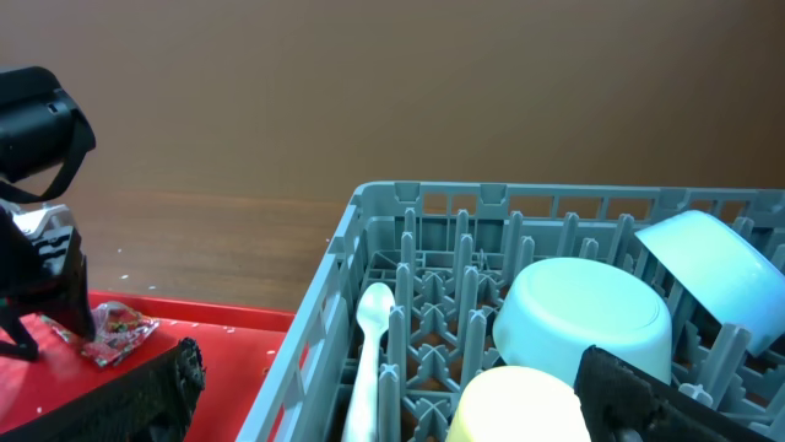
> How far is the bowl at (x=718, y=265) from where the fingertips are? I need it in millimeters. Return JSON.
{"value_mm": 290}
